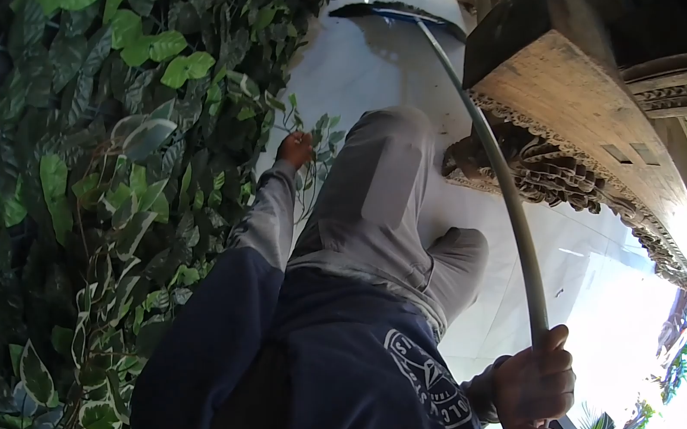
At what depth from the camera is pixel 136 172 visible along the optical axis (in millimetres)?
272

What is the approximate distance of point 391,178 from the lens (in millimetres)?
413

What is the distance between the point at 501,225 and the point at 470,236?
0.824 feet

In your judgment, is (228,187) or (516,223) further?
(228,187)

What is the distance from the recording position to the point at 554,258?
752mm

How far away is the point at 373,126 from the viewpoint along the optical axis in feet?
1.429

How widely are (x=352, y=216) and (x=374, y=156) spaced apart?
0.332ft

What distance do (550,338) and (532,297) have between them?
45 mm

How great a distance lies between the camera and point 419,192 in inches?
17.79

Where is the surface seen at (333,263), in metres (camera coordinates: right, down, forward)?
(-0.015, 0.075, 0.400)

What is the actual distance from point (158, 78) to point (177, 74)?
4.2 cm

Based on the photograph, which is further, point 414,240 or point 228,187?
point 228,187

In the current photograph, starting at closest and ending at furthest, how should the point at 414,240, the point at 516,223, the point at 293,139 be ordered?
the point at 516,223 < the point at 414,240 < the point at 293,139

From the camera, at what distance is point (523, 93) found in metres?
0.176

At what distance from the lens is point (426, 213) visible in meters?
0.738

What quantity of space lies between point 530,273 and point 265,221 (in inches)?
13.09

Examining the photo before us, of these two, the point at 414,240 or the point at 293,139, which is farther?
the point at 293,139

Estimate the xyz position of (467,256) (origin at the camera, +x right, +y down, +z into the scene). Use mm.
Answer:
(294, 95, 571)

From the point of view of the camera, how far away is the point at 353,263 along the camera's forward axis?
0.406m

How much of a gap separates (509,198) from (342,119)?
1.797 feet

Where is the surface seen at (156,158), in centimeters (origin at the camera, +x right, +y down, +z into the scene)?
(-27.0, -8.8, 30.9)

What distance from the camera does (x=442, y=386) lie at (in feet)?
0.648

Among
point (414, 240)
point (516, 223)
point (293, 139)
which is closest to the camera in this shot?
point (516, 223)
